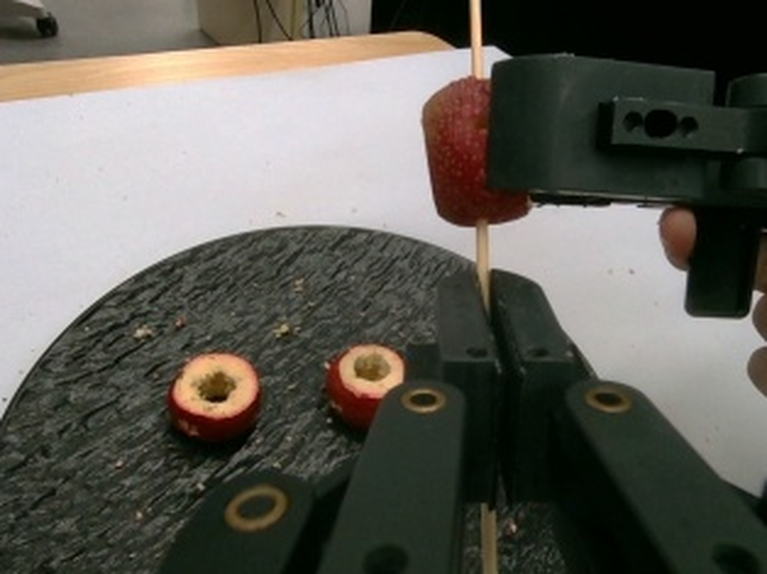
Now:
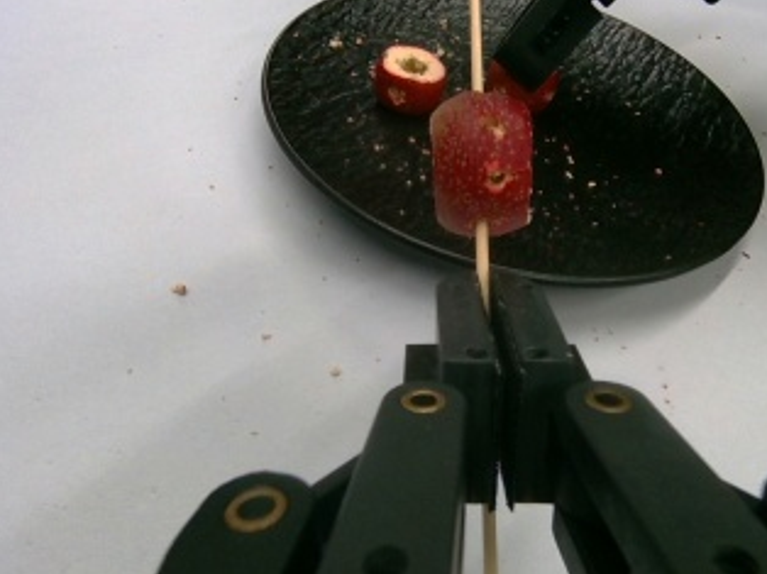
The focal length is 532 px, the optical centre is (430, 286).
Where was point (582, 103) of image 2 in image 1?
hidden
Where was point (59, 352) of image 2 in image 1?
out of view
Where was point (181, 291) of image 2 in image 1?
out of view
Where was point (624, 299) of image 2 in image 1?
out of view
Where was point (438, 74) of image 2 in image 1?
[245, 399]
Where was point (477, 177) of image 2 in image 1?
moved
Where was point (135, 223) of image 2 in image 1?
out of view
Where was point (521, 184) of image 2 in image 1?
moved
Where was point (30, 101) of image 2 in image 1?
out of view
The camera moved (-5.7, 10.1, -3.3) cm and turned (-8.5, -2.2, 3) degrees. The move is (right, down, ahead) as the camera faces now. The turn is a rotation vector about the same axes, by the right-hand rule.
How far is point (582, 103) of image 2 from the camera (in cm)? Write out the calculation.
In image 1: hidden, so can't triangulate
Estimated depth ≈ 25.0 cm
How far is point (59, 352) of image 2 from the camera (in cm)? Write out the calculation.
In image 1: out of view, so can't triangulate
Estimated depth ≈ 14.6 cm
